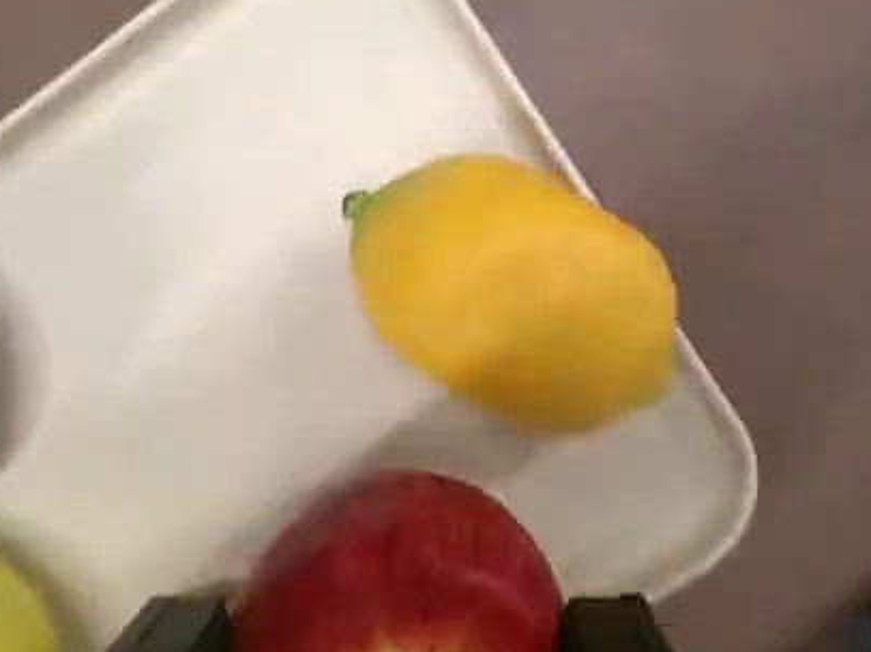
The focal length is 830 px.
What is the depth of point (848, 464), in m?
0.253
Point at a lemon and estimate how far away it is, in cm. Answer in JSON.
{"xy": [503, 282], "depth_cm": 18.4}
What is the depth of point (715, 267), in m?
0.245
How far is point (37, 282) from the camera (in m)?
0.245
